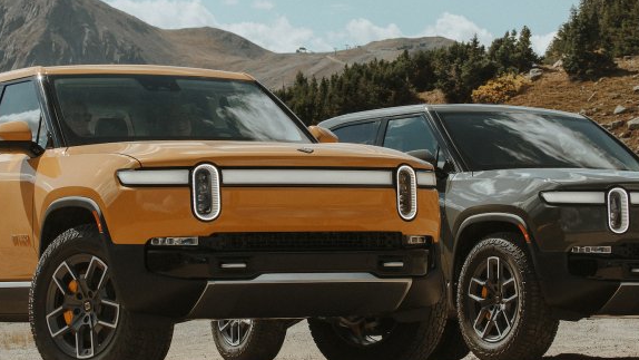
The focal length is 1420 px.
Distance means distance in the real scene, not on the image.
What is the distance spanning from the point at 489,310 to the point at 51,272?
3.59 meters

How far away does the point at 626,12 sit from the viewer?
5891 centimetres

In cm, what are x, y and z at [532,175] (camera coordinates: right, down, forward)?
(151, -3, 1006)

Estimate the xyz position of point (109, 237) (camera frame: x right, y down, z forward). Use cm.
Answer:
(-111, 31, 756)

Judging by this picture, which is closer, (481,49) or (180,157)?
(180,157)

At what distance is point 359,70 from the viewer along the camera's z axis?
63.8 metres

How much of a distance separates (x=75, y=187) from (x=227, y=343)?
447cm

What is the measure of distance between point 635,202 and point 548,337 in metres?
1.12

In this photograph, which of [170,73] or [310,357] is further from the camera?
[310,357]

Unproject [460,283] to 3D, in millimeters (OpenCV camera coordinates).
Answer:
(1034, 760, 10432)

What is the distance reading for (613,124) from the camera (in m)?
46.1

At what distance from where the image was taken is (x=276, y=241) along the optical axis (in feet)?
25.1

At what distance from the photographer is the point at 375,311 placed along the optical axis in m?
8.09

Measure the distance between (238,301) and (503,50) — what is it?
49465 millimetres

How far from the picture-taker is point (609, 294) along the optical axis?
9.63m

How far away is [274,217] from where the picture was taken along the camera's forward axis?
24.9 ft

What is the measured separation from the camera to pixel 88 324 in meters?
7.84

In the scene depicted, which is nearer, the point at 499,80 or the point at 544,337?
the point at 544,337

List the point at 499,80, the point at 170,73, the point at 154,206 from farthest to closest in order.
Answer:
1. the point at 499,80
2. the point at 170,73
3. the point at 154,206

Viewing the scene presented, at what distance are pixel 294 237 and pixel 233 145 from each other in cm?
67

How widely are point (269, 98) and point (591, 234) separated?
2367mm

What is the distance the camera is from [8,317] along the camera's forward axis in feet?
29.2

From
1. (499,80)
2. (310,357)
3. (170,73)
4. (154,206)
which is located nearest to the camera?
(154,206)
